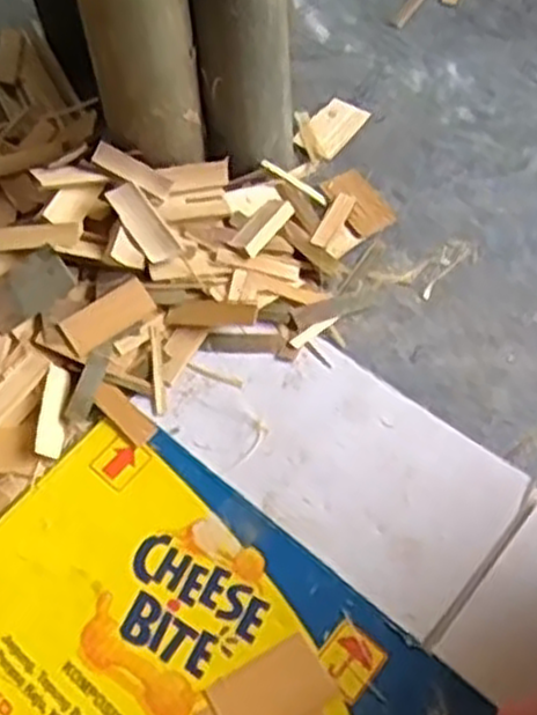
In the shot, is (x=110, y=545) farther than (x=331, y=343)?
No

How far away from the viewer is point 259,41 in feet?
2.242

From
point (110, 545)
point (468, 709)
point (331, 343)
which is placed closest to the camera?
point (468, 709)

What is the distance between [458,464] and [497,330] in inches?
5.14

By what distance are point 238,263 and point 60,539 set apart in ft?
0.839

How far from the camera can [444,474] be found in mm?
648

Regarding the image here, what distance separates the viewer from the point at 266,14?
0.668 m

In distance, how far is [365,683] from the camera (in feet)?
1.923

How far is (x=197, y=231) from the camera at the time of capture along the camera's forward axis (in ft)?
2.385

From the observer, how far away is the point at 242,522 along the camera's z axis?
2.107ft

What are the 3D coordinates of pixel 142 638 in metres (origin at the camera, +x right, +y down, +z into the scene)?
(-0.084, 0.184, 0.605)

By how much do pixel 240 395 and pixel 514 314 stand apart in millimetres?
235

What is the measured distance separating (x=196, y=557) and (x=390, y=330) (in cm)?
24.0

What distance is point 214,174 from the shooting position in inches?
29.82

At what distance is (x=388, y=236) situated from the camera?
773 mm

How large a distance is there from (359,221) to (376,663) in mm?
364

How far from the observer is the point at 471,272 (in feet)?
2.483

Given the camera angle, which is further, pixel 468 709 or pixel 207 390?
pixel 207 390

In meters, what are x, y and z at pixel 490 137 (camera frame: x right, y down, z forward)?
(0.211, -0.210, 0.839)

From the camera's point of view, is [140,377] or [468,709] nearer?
[468,709]

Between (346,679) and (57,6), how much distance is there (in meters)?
0.631

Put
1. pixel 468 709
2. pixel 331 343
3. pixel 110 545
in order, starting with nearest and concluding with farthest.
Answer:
pixel 468 709 → pixel 110 545 → pixel 331 343

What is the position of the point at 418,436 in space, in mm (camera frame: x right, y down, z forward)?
(109, 57, 665)
